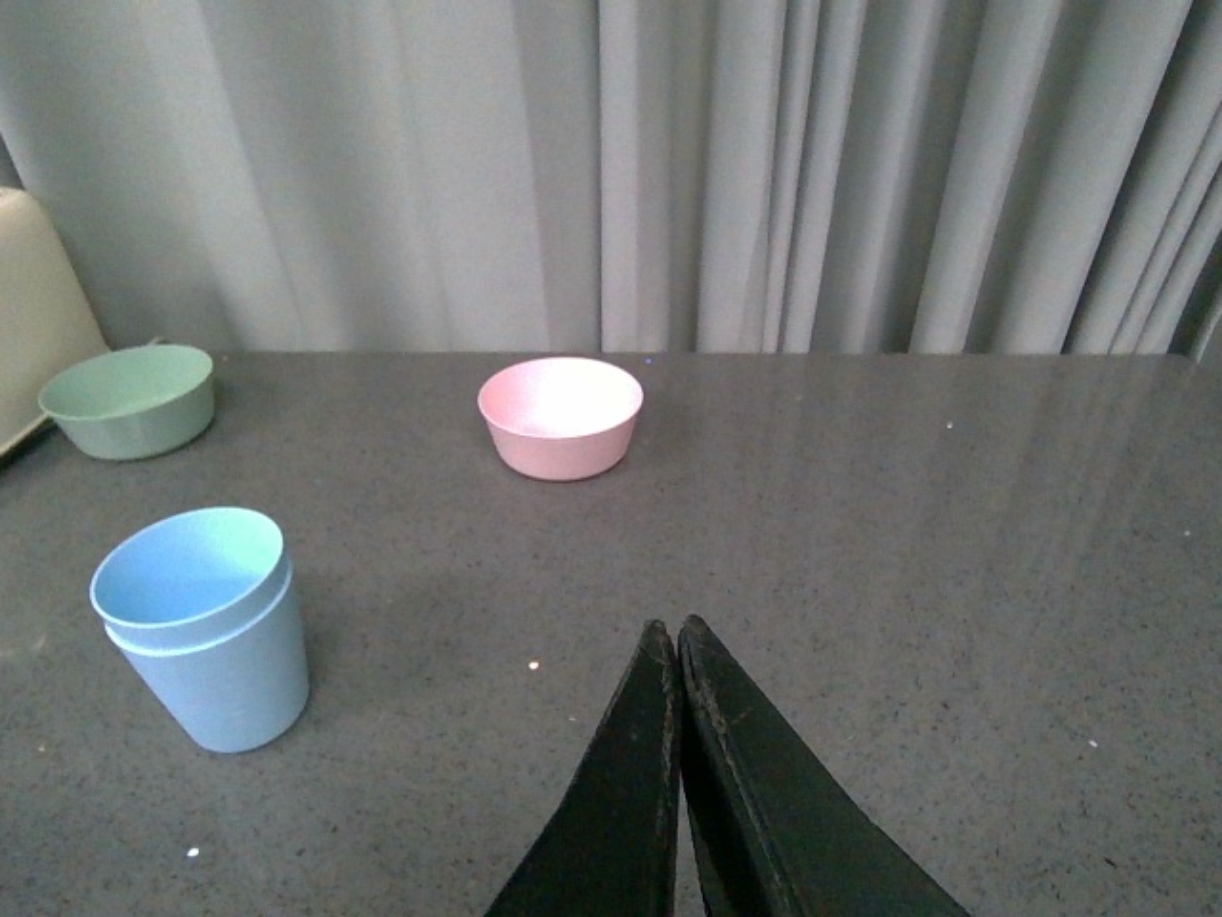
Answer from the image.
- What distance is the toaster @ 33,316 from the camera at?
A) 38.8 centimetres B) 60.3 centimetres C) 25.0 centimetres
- B
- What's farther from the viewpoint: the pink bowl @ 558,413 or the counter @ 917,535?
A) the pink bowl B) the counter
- A
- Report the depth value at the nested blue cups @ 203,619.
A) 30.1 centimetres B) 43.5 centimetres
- A
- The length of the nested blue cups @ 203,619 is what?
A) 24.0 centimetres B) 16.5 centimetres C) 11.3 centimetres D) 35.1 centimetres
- C
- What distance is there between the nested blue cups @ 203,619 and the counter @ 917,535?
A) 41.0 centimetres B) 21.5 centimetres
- A
